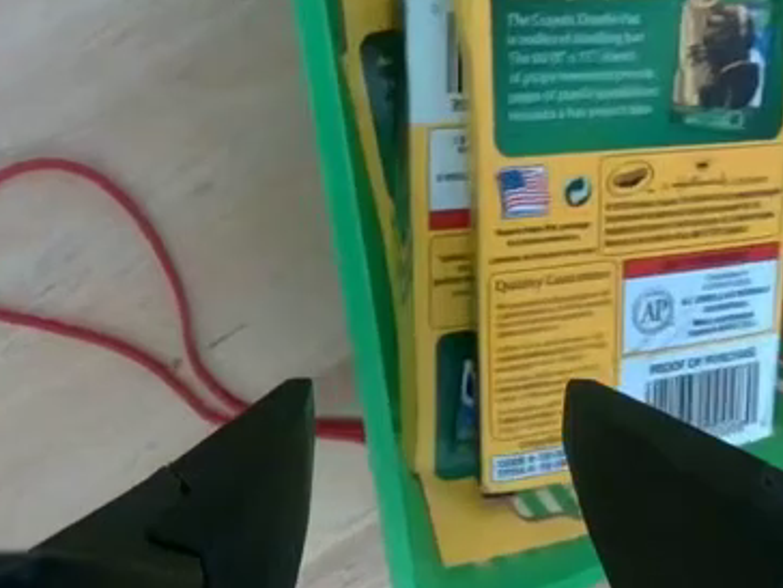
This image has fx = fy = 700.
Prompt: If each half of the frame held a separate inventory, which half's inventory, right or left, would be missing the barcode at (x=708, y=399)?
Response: left

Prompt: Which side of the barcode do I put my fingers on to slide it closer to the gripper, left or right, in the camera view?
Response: right

